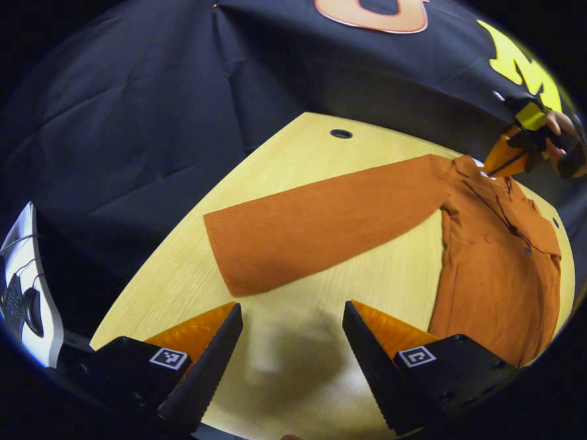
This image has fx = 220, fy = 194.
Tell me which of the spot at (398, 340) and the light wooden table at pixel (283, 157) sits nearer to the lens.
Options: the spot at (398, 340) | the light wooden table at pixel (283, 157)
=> the spot at (398, 340)
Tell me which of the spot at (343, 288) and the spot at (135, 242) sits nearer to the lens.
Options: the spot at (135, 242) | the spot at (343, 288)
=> the spot at (343, 288)
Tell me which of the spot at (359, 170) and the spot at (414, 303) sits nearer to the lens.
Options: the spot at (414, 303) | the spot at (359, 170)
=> the spot at (414, 303)
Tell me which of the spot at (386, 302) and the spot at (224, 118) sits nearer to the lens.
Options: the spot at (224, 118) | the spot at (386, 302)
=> the spot at (386, 302)
